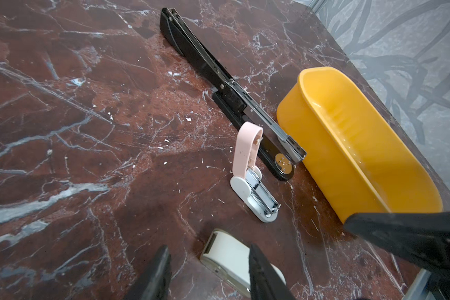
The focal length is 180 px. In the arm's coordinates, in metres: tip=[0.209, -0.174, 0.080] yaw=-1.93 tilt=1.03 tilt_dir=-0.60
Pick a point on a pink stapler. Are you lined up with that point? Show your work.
Pink stapler: at (246, 151)
Where the gripper would land if it went straight down: (175, 257)
Gap right in the picture: about 0.045 m
Gap up in the picture: about 0.080 m
Picture right, in the arm's axes = (cos(yaw), sin(yaw)) = (cos(-1.93), sin(-1.93)) = (-0.352, -0.936)
Picture up, in the arm's axes = (-sin(yaw), cos(yaw)) = (0.936, -0.352)
Move = gap right * picture right + gap up * picture up = 0.045 * (-0.352, -0.936) + 0.080 * (0.936, -0.352) = (0.059, -0.070) m
Goal = tip + move = (0.209, -0.174) + (0.059, -0.070) = (0.268, -0.244) m
Length of the move = sqrt(0.059^2 + (-0.070)^2) = 0.092 m
Lined up (within 0.02 m)? 0.092 >= 0.02, so no
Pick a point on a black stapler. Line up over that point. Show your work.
Black stapler: at (230, 89)
Where the gripper would land if it went straight down: (175, 257)
Gap right in the picture: about 0.048 m
Gap up in the picture: about 0.182 m
Picture right, in the arm's axes = (cos(yaw), sin(yaw)) = (cos(-1.93), sin(-1.93)) = (-0.352, -0.936)
Picture up, in the arm's axes = (-sin(yaw), cos(yaw)) = (0.936, -0.352)
Move = gap right * picture right + gap up * picture up = 0.048 * (-0.352, -0.936) + 0.182 * (0.936, -0.352) = (0.153, -0.109) m
Goal = tip + move = (0.209, -0.174) + (0.153, -0.109) = (0.362, -0.283) m
Length of the move = sqrt(0.153^2 + (-0.109)^2) = 0.188 m
Lined up to begin with (within 0.02 m)? 0.188 >= 0.02, so no
